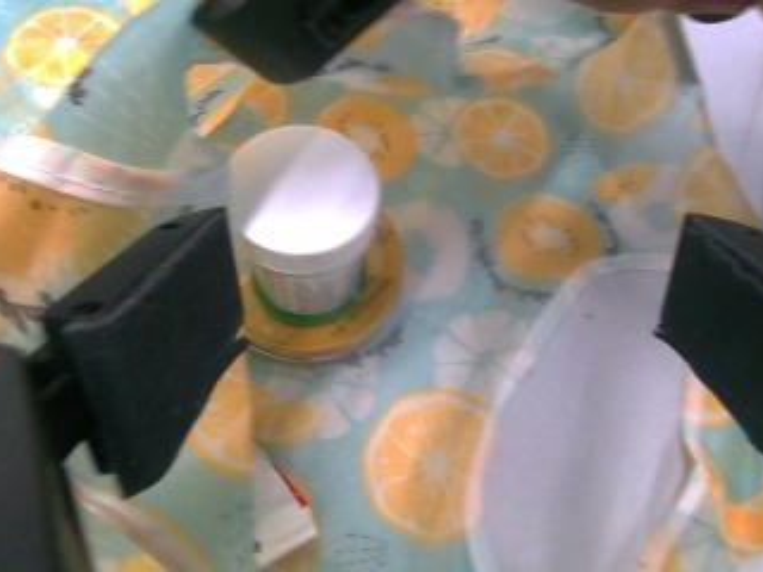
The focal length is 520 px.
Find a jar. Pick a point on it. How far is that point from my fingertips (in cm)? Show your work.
Where the fingertips would meet: pixel (440, 263), depth: about 10.8 cm
Jar: pixel (306, 220), depth: about 13.1 cm
Forward = object depth - fingertip depth = 13.1 - 10.8 = 2.3 cm
Right of the fingertips: about -3.3 cm
Down from the fingertips: about -1.2 cm
Total distance = sqrt(forward^2 + right^2 + down^2) = sqrt(2.3^2 + (-3.3)^2 + (-1.2)^2) = 4.2 cm
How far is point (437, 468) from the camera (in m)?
0.184
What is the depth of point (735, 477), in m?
0.197
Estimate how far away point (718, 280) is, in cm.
8.3
